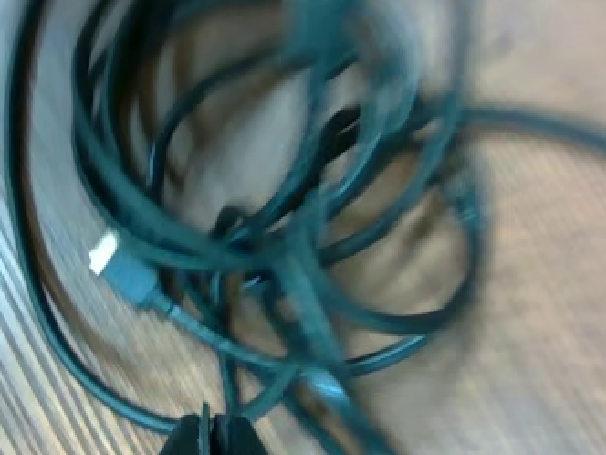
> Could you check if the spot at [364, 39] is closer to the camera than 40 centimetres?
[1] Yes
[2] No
1
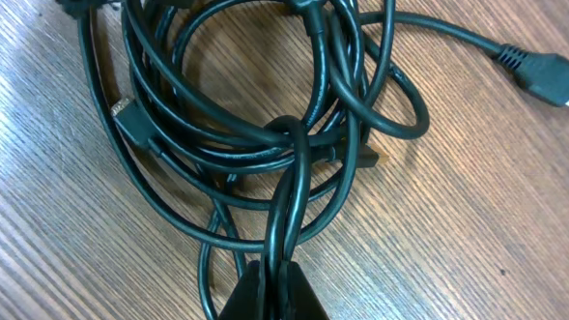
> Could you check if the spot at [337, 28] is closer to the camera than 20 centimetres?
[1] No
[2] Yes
2
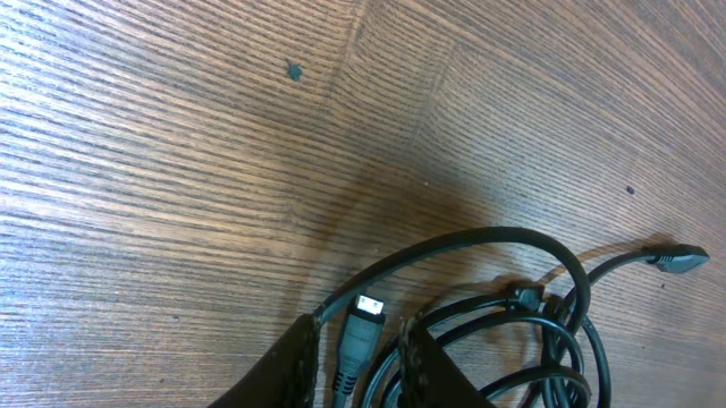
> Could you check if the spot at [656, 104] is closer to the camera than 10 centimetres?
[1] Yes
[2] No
2
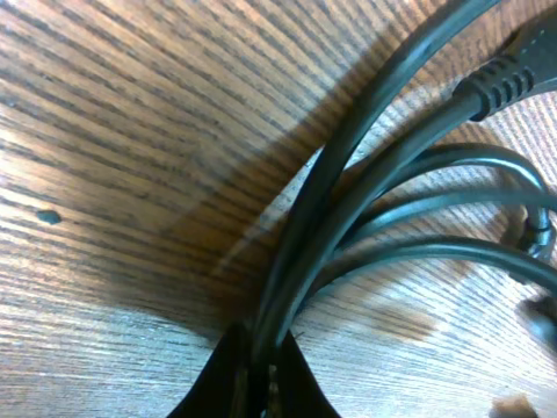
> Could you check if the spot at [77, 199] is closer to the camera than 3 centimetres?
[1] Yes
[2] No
2
